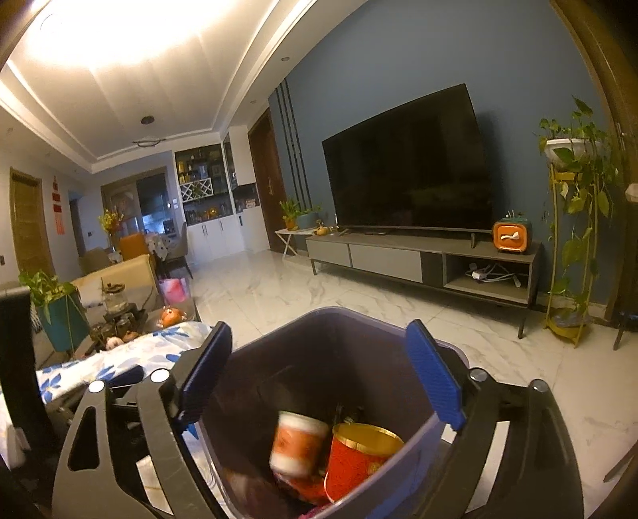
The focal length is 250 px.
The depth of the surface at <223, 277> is 3.07 m.
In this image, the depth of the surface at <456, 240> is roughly 1.24 m.
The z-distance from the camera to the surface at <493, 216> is 1.05 m.
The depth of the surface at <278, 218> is 3.85 m.
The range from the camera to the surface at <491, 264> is 1.13 m.
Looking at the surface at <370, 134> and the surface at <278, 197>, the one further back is the surface at <278, 197>.
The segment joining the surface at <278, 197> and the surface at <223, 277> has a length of 1.45 m.
